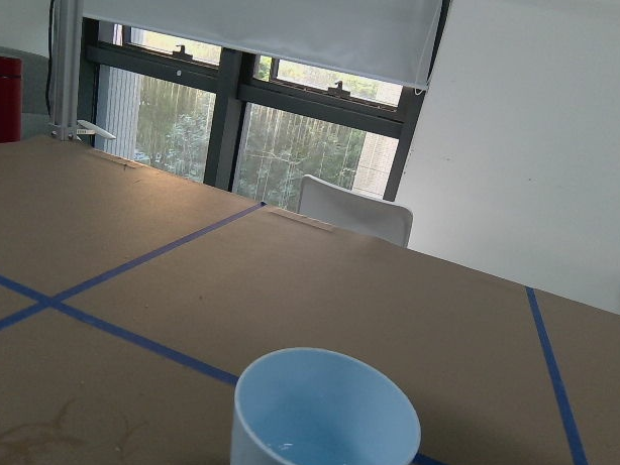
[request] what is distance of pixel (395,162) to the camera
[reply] Roughly 6.5 ft
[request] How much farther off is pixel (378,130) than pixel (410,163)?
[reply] Roughly 1.1 ft
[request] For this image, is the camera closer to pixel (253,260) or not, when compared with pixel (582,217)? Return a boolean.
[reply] True
